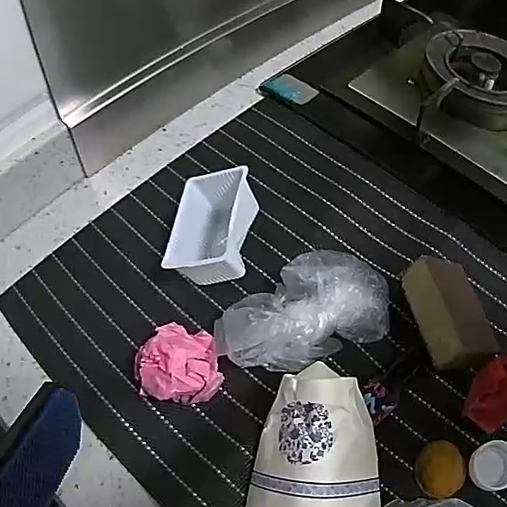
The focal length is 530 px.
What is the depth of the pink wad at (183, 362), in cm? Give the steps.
True span ≈ 4.9 cm
Endpoints: (136, 357), (217, 367)
Apparent span = √((217 - 136)² + (367 - 357)²) = 82 px
Depth = focal length · true span / apparent span = 530 · 4.9 / 82 = 31.7 cm
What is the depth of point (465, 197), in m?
0.42
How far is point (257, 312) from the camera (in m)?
0.32
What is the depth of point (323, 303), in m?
0.33
